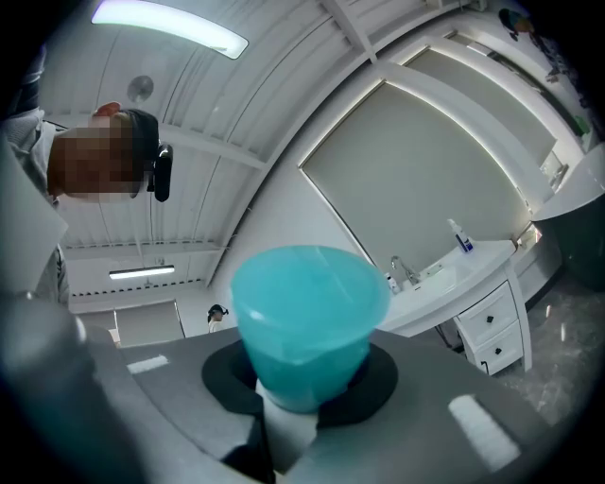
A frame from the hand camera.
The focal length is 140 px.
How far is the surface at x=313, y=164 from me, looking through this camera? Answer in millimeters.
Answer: 1576
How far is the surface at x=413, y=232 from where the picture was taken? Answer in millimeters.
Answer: 1001
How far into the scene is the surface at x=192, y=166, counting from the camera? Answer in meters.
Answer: 1.277
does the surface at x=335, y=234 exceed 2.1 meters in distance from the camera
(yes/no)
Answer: No
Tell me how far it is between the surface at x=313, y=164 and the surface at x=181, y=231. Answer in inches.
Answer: 88.3
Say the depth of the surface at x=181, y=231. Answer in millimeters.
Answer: 1901
